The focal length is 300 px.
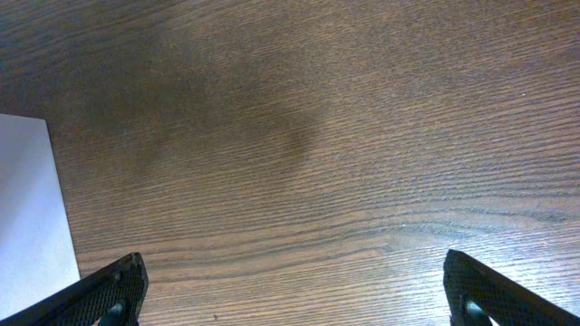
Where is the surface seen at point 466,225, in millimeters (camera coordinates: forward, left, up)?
(171, -105, -37)

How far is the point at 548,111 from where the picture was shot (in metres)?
0.163

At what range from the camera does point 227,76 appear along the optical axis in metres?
0.189

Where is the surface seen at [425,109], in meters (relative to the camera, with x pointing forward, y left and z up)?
(0.173, -0.082, 0.031)

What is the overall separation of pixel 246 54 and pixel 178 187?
0.098m

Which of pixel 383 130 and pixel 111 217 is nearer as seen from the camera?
pixel 383 130

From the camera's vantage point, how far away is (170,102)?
0.640 ft

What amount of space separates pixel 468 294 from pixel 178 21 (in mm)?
211

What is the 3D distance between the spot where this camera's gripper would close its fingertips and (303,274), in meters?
0.098

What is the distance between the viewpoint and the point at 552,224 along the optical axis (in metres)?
0.164

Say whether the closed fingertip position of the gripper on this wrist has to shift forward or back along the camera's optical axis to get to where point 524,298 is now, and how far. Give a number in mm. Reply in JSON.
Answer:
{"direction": "back", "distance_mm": 30}

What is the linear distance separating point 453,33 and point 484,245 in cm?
12.5

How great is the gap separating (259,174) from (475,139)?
130mm

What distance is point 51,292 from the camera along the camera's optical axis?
0.600 ft

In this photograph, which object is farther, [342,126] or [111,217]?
[111,217]

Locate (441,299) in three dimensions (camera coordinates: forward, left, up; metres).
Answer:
(0.174, -0.092, -0.082)

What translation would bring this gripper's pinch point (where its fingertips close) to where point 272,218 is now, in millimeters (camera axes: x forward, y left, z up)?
(92, 9, -1)

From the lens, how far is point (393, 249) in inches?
6.96

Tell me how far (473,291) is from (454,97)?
0.125 metres

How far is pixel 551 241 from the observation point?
165mm

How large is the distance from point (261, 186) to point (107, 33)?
151mm

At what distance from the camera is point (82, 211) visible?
206mm

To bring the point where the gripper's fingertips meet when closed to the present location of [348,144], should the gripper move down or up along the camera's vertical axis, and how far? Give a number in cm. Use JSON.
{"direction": "up", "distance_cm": 4.6}

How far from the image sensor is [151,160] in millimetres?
198
